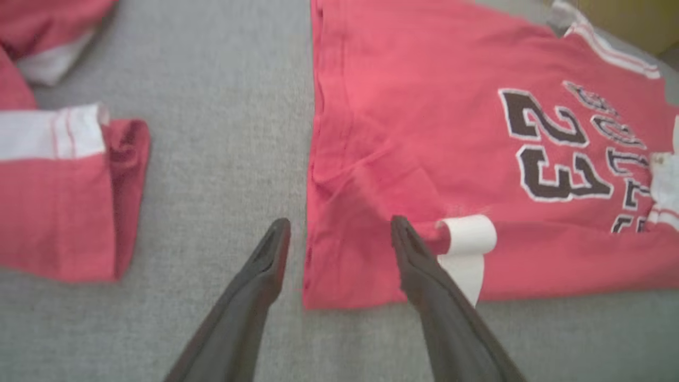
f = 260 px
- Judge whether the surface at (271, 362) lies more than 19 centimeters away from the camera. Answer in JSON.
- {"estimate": false}
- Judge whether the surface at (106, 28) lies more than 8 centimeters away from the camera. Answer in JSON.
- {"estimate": true}
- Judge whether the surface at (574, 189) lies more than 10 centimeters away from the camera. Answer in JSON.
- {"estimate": true}
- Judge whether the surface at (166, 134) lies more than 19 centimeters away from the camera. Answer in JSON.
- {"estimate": false}
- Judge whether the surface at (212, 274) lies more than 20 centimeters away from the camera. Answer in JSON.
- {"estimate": false}
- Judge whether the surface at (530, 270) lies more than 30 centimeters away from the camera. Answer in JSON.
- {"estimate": false}
